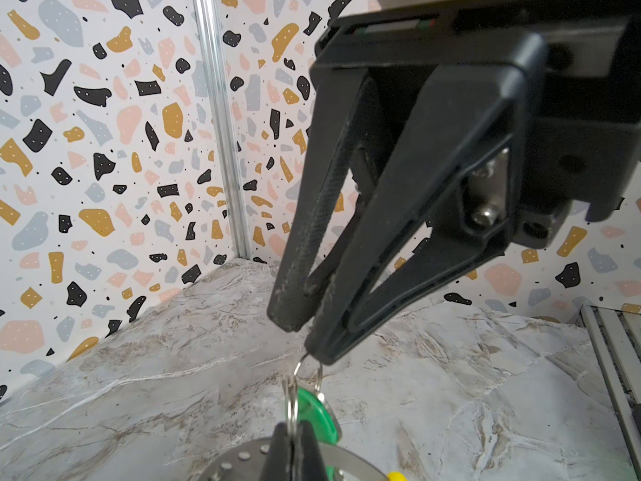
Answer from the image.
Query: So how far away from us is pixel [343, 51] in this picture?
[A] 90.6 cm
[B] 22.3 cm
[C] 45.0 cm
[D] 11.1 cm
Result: [D]
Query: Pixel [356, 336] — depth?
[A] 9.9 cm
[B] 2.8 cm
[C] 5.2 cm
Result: [A]
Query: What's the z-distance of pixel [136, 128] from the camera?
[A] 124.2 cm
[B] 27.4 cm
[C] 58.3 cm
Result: [C]
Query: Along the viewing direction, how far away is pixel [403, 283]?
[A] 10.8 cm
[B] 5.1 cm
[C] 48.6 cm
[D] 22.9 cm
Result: [A]
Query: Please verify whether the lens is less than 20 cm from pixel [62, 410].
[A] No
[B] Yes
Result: [A]
